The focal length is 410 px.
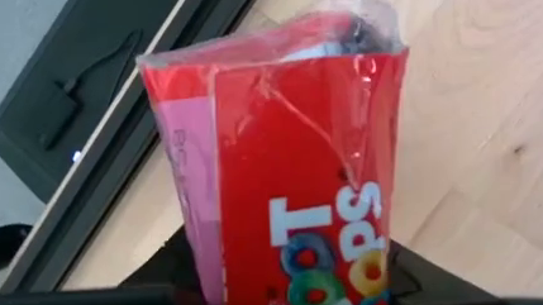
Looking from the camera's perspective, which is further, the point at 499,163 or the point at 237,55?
the point at 499,163

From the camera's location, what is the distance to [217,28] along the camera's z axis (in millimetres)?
165

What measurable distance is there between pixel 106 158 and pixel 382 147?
0.486ft

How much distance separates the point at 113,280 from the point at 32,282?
0.037 meters

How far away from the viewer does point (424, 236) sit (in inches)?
6.95

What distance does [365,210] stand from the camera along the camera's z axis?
5.6cm

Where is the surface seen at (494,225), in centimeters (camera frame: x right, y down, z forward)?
(8.8, 2.9, 17.3)

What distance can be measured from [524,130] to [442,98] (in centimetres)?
3.3

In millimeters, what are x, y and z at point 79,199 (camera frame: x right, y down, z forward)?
(-87, 21, 178)

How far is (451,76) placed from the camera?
170 mm

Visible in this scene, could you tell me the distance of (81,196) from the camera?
0.178 meters

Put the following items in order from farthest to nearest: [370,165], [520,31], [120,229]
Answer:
1. [120,229]
2. [520,31]
3. [370,165]

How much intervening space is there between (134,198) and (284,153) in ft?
0.504

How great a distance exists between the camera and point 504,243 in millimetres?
173

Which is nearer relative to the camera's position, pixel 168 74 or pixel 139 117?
pixel 168 74

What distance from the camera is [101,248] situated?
0.636ft

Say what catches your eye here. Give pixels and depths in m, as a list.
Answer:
- tabletop [508, 96]: 0.168 m
- red cereal carton [299, 198]: 0.054 m

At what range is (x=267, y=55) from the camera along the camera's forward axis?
5.5cm
